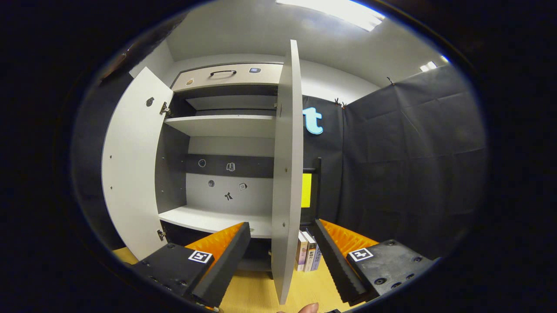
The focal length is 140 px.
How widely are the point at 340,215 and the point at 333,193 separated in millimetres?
245

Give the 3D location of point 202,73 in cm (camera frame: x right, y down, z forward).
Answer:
(-34.2, -43.4, 43.3)

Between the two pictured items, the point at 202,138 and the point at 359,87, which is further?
the point at 359,87

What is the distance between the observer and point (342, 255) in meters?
0.066

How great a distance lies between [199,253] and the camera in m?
0.063

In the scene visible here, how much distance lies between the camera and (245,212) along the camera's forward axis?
70.4 cm

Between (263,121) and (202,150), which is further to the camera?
(202,150)

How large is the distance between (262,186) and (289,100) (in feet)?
1.985

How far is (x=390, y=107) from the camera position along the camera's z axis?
2.302ft

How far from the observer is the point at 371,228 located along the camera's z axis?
28.48 inches

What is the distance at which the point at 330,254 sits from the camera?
0.078 m

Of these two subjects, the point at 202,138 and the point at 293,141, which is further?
the point at 202,138

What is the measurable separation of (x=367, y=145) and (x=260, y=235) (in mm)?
993

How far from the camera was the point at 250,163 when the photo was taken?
0.742 meters

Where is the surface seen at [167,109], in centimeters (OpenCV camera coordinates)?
(-45.7, -23.6, 39.8)

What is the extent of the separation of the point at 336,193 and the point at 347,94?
1647 mm

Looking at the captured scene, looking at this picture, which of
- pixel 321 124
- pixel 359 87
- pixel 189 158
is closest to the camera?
pixel 189 158

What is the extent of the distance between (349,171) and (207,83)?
1184 millimetres

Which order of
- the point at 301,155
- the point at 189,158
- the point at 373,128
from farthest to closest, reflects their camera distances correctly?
the point at 373,128
the point at 189,158
the point at 301,155

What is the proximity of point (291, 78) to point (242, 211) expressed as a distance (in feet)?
2.403

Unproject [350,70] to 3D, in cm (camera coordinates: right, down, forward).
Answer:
(147.8, -211.9, 206.2)

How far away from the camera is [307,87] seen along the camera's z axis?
125.3 cm

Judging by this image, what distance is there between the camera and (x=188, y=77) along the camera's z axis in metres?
0.421
